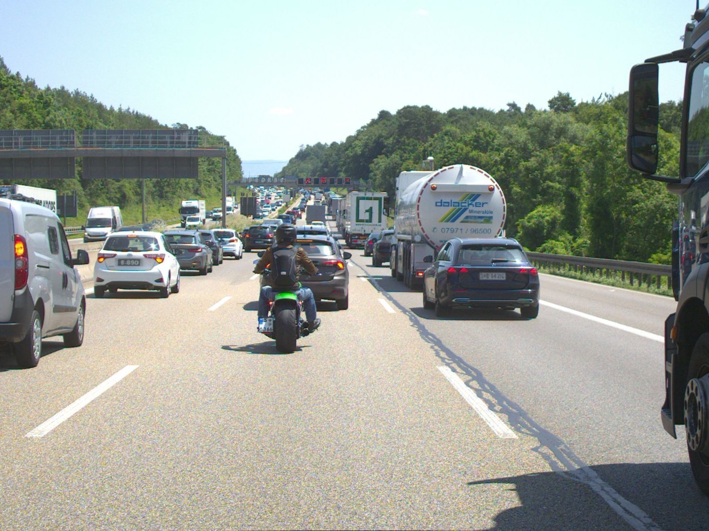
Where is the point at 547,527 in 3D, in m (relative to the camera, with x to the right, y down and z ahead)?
(1.01, 1.36, 7.96)

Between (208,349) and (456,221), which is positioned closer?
(208,349)

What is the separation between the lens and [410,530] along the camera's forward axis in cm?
779

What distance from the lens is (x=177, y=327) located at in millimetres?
23788

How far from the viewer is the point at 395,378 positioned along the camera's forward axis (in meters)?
15.9

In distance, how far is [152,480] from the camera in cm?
938

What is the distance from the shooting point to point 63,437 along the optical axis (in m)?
11.3

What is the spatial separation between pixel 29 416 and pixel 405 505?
191 inches

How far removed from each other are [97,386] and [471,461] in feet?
18.4

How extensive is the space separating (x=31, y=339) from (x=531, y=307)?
13451 mm

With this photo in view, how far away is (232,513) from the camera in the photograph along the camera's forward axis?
818 cm

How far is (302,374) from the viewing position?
16.3m

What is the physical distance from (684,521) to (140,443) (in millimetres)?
4325

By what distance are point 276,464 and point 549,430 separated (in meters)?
2.86

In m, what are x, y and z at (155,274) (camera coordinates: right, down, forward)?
(-4.35, 0.19, 33.25)

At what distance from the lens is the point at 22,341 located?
52.0 feet

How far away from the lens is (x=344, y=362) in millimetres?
18023

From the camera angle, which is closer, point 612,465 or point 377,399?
point 612,465

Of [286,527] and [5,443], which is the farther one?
[5,443]

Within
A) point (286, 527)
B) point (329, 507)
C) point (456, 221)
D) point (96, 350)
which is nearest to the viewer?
point (286, 527)

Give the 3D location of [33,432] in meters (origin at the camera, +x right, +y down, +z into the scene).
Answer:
(-2.39, 1.24, 11.30)

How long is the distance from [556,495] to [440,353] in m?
10.4

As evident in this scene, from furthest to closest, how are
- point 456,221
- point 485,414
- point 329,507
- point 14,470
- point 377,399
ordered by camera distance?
point 456,221
point 377,399
point 485,414
point 14,470
point 329,507
